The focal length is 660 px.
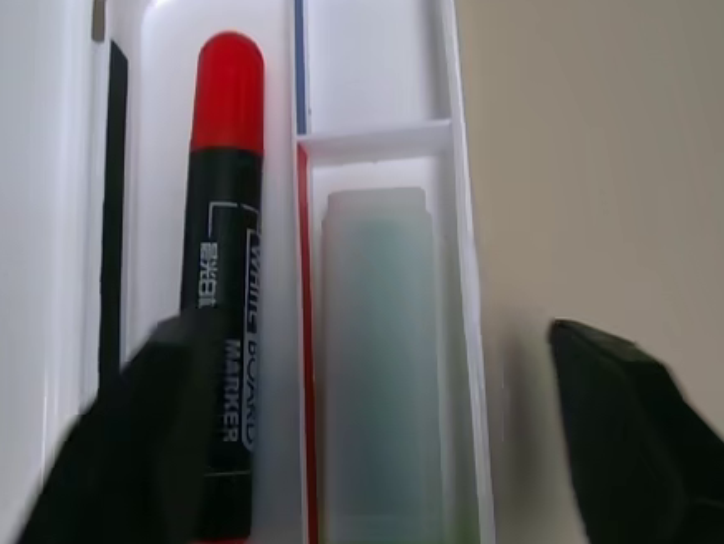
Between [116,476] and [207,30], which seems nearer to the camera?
[116,476]

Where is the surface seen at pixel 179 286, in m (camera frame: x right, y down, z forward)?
(-0.044, 0.004, 0.157)

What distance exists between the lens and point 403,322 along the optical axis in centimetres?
14.8

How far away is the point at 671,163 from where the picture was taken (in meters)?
0.154

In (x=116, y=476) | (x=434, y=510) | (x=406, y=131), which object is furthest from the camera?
(x=406, y=131)

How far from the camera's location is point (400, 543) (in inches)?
5.12

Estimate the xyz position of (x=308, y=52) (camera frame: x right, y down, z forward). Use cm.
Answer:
(-1.4, -5.6, 17.1)

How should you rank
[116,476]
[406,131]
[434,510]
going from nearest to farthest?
1. [116,476]
2. [434,510]
3. [406,131]

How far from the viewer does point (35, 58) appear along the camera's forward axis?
0.158 meters

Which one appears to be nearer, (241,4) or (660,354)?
(660,354)

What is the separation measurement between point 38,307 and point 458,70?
114 mm

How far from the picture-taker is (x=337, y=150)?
0.528ft

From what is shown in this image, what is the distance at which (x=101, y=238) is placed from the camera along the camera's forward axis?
0.518 feet

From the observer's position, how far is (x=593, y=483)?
106 mm

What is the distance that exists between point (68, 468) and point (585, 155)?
0.425 feet

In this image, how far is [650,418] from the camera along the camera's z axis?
0.305 feet

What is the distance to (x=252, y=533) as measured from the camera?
0.141 m

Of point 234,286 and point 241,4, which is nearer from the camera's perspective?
point 234,286

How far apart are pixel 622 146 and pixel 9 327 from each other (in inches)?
5.72

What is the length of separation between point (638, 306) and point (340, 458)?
0.074m

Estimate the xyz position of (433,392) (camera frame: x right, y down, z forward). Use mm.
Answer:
(16, 27, 144)

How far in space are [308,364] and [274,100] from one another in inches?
2.70
